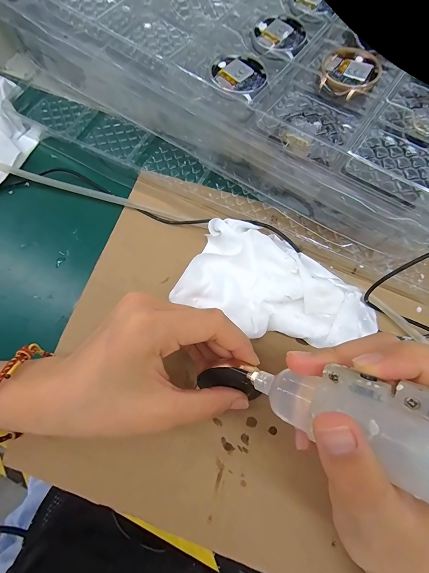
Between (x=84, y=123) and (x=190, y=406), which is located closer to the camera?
(x=190, y=406)

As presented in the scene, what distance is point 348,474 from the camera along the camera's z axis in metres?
0.096

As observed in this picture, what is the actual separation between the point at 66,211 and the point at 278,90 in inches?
8.22

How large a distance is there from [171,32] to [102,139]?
0.111m

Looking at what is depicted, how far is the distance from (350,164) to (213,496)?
0.803 feet

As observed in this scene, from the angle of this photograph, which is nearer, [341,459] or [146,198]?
[341,459]

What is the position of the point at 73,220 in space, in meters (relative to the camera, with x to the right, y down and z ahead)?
(-0.131, -0.061, 0.255)

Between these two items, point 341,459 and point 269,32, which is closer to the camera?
point 341,459

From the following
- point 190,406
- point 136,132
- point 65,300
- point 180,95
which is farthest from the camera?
point 136,132

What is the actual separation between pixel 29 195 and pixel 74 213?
5.2 cm

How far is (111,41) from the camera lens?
0.222 m

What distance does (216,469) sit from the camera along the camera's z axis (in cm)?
19.3

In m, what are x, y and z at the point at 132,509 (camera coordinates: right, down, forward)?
(-0.056, 0.153, 0.188)

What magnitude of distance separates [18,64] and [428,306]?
1.586 feet

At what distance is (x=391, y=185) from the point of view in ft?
0.595

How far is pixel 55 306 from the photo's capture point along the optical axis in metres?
0.235

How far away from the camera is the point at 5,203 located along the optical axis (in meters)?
0.265

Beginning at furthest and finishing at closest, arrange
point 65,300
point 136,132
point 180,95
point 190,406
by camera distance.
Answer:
point 136,132, point 65,300, point 180,95, point 190,406

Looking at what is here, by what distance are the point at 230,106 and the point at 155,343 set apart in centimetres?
18.3

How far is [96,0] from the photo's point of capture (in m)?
0.236

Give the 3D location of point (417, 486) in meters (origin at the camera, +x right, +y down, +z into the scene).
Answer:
(0.071, 0.069, 0.095)

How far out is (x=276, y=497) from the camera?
18.7cm

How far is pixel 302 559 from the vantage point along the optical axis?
0.584 ft
